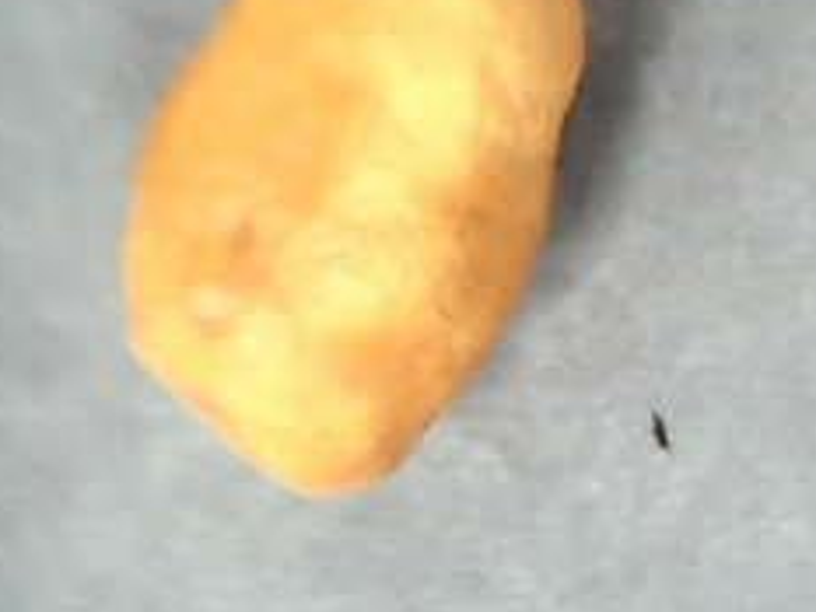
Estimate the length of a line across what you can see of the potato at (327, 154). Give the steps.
True size ≈ 6.0 cm
Edge pixels: (182, 67), (529, 277)
Size in pixels = √((529 - 182)² + (277 - 67)²) = 406 px
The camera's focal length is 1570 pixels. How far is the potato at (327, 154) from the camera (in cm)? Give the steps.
Depth = focal length × true size / size in pixels = 1570 × 6.0 / 406 = 23.2 cm
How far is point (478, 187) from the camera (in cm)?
21.5
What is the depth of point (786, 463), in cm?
24.2
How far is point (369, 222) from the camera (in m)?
0.215
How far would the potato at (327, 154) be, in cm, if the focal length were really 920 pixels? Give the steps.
Depth = focal length × true size / size in pixels = 920 × 6.0 / 406 = 13.6 cm
